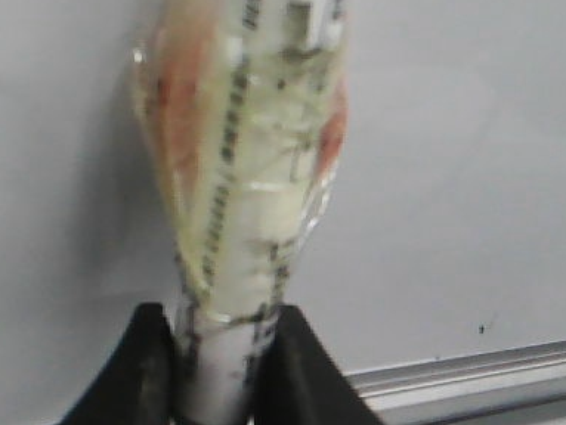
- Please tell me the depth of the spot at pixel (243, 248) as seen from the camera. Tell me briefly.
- Maybe 9.8 centimetres.
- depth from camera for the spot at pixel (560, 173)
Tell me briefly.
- Maybe 15.7 centimetres.
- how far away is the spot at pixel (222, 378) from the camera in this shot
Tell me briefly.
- That's 10.8 centimetres.
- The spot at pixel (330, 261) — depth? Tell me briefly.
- 14.7 centimetres, roughly.
